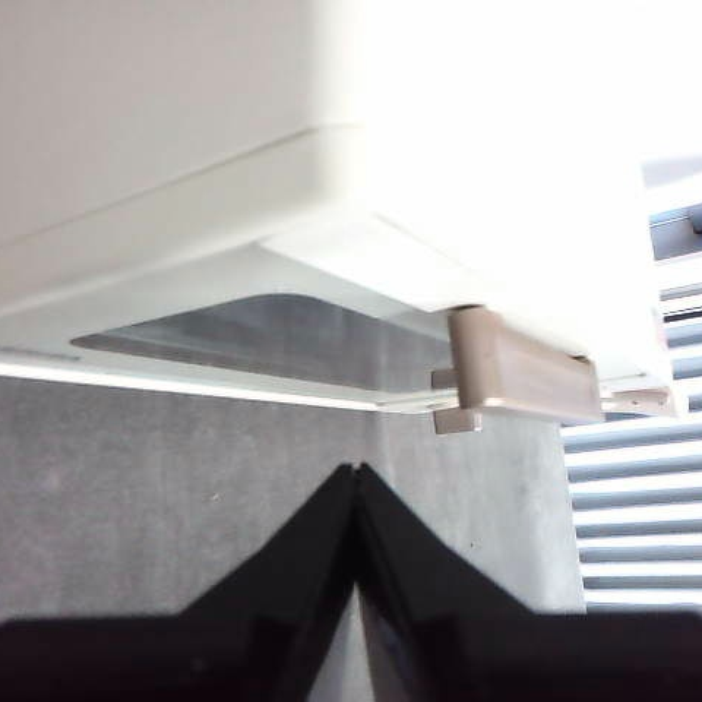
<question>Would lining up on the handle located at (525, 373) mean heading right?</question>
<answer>Yes.</answer>
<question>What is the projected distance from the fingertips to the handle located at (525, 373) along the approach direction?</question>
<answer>About 7.2cm, forward only.</answer>
